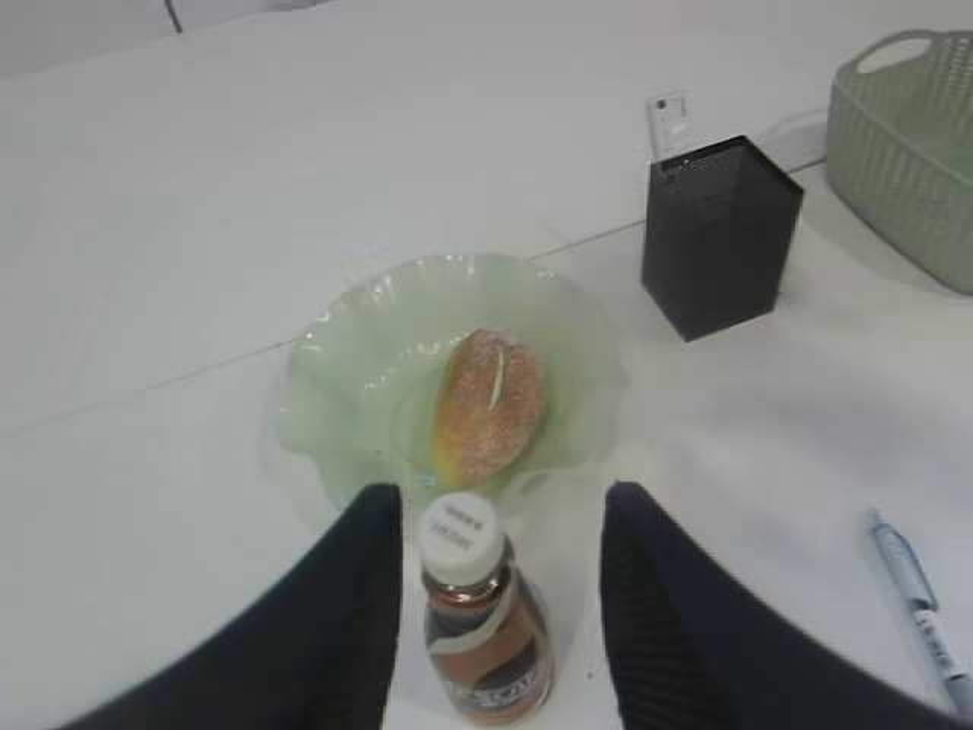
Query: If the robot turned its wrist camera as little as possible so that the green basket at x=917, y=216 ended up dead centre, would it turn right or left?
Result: right
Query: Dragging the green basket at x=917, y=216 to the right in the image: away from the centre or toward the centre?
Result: away from the centre
